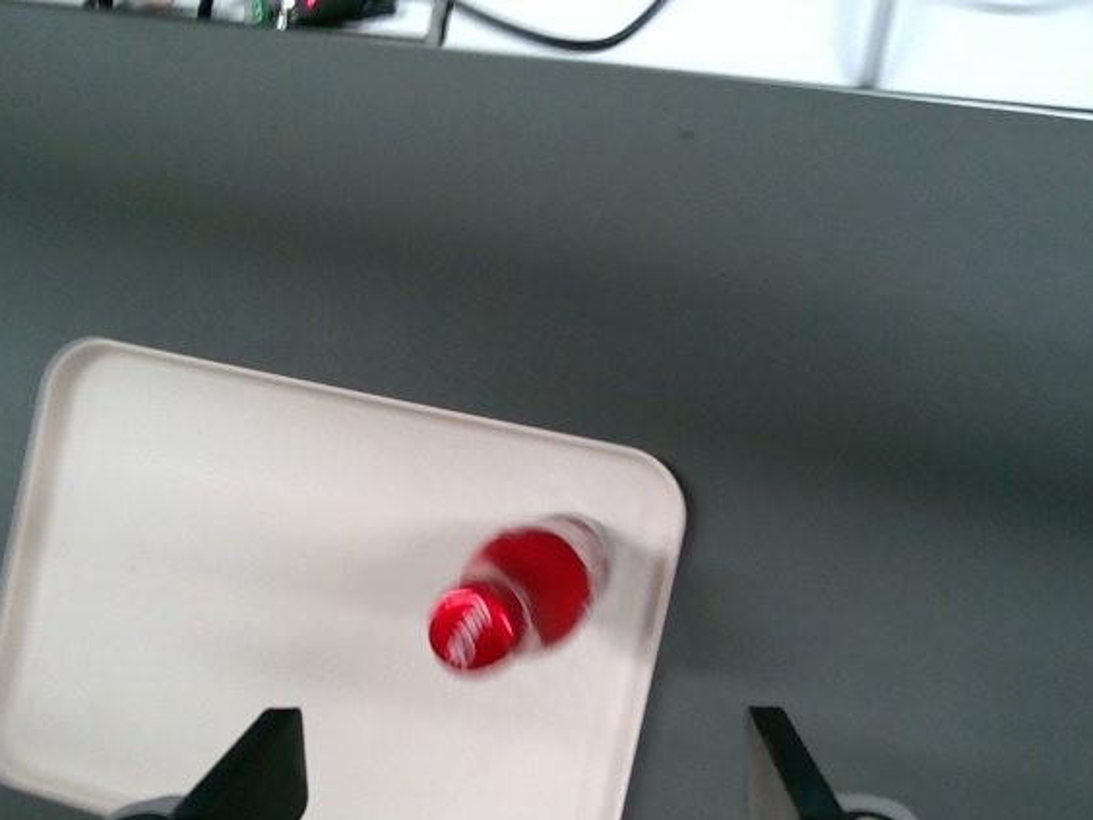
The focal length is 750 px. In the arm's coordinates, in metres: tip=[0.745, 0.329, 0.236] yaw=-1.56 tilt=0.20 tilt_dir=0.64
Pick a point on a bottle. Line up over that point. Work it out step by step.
Bottle: at (530, 582)
Spot straight below the gripper: (590, 603)
Error right in the image ≈ -0.019 m
Error up in the image ≈ 0.014 m
Image right, in the arm's axes = (cos(yaw), sin(yaw)) = (cos(-1.56), sin(-1.56)) = (0.011, -1.000)
Image up, in the arm's axes = (-sin(yaw), cos(yaw)) = (1.000, 0.011)
Move = error right × image right + error up × image up = -0.019 × (0.011, -1.000) + 0.014 × (1.000, 0.011) = (0.014, 0.019) m
Goal = tip + move = (0.745, 0.329) + (0.014, 0.019) = (0.759, 0.348) m
Distance to move = √(0.014² + 0.019²) = 0.024 m
Lined up before moving (within 0.02 m)? 0.024 ≥ 0.02, so no
